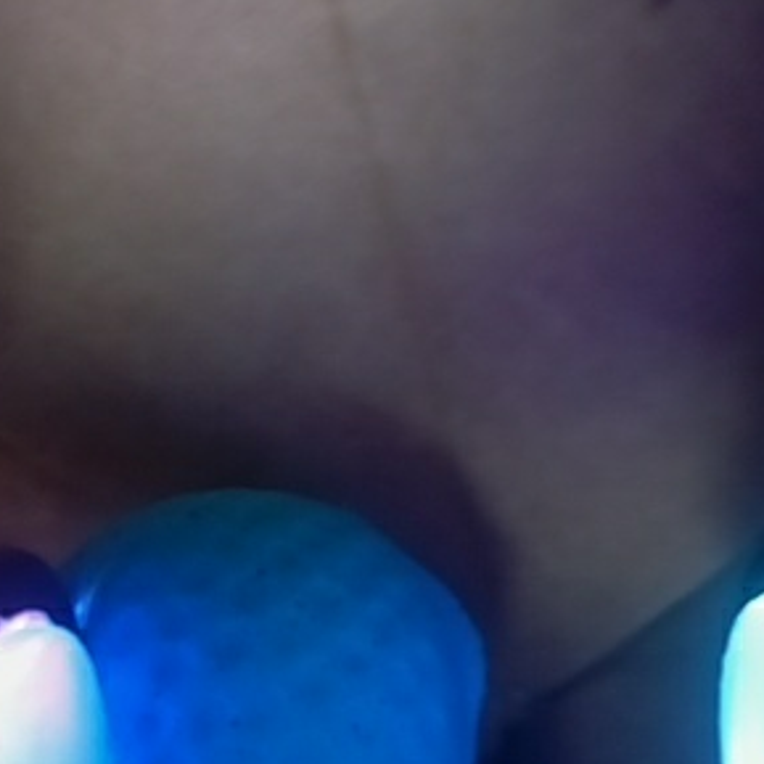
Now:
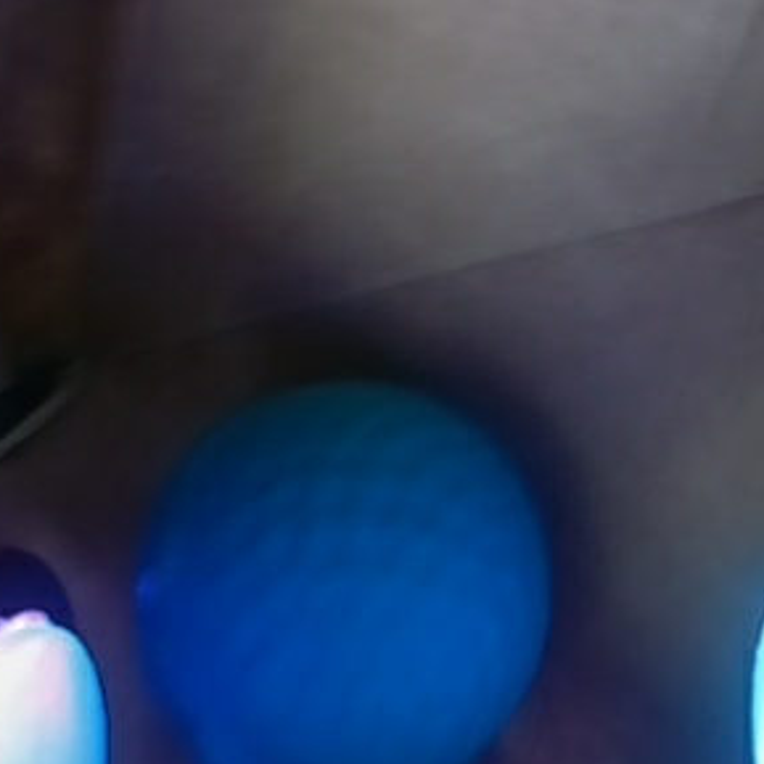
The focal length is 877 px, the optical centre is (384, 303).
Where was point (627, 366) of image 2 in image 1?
[8, 14]
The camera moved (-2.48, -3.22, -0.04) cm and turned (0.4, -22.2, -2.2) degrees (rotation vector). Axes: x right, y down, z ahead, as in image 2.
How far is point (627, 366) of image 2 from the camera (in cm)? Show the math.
In image 1: (8, 14)
Lens distortion: too large to triangulate
Depth by eye ≈ 8.5 cm
